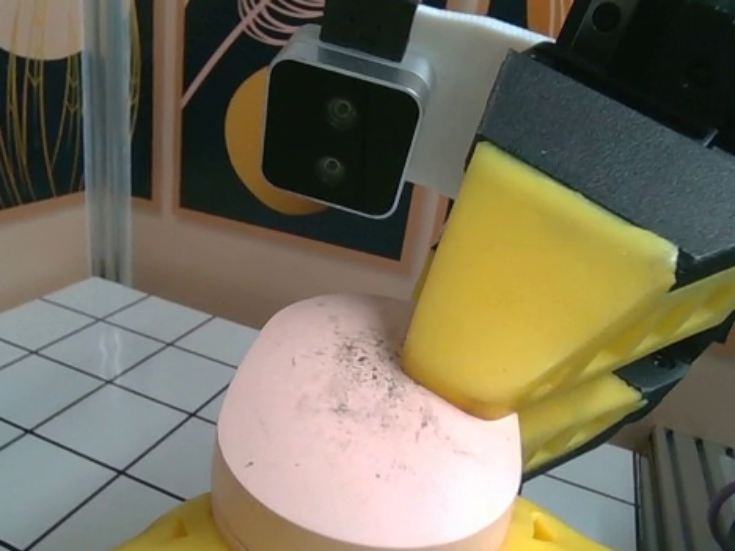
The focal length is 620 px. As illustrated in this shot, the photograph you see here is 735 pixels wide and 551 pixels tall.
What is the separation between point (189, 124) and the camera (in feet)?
2.570

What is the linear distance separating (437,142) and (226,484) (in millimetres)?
129

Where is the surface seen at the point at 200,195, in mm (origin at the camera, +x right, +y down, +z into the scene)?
(-218, -104, 805)

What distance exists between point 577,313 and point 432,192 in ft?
2.065

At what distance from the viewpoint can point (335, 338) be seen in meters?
0.091

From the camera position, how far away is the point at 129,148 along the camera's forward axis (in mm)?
814

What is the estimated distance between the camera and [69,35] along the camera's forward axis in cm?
73.4

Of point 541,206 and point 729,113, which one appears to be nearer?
point 541,206

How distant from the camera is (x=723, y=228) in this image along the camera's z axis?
0.092 metres

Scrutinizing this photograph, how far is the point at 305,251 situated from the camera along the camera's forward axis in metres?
0.778

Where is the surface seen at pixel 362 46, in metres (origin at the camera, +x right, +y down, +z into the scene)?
(-0.002, -0.059, 0.166)

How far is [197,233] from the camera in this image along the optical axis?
82.2cm

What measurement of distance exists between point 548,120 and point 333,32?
0.082 metres

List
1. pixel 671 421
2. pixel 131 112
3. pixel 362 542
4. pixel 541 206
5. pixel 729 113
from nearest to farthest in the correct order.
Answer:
1. pixel 362 542
2. pixel 541 206
3. pixel 729 113
4. pixel 671 421
5. pixel 131 112

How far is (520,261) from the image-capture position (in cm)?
9.0

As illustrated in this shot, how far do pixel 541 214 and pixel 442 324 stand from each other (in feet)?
0.068

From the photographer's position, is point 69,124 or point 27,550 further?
point 69,124

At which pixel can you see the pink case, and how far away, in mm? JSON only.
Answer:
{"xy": [360, 473], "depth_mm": 69}
